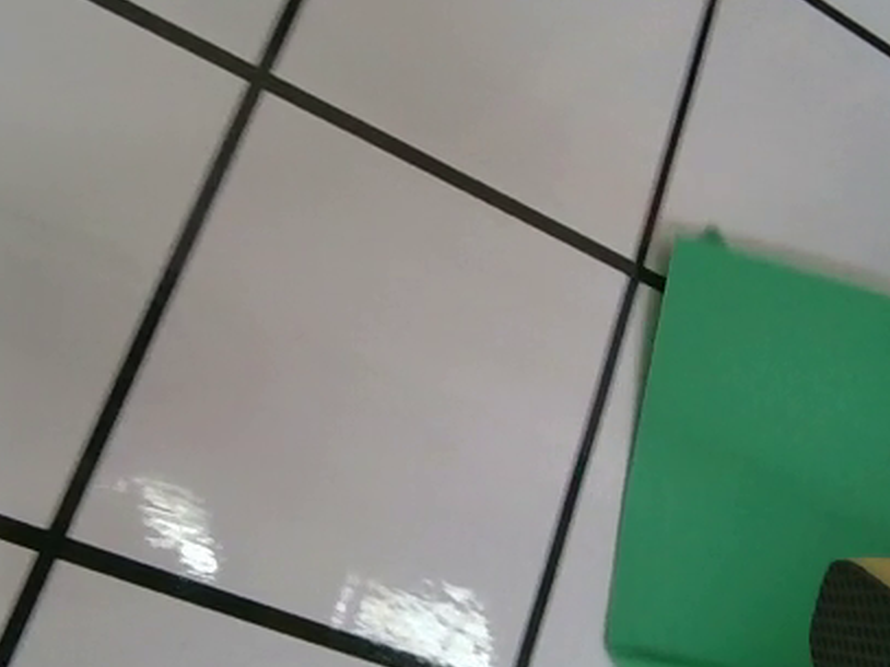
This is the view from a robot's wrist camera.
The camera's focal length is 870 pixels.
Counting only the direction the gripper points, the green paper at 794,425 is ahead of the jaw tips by 11 cm.
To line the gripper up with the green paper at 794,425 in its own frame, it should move 10 cm right and 6 cm down.
